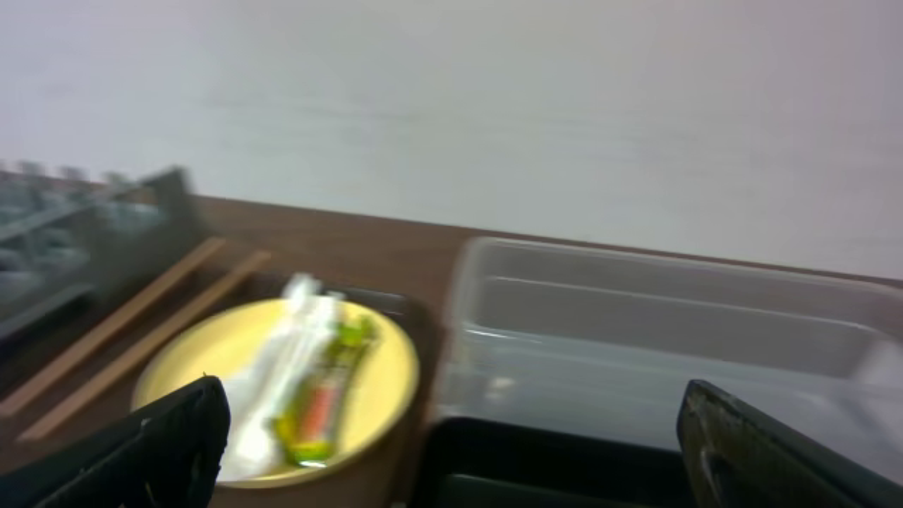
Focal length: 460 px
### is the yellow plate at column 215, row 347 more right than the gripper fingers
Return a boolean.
False

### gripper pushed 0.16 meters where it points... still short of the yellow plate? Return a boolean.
True

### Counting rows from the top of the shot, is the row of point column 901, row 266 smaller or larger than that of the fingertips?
Smaller

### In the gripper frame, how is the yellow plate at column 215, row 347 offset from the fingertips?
Left: 0.188 meters, then down: 0.151 meters, then forward: 0.228 meters

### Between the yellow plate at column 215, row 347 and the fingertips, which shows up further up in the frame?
The yellow plate at column 215, row 347

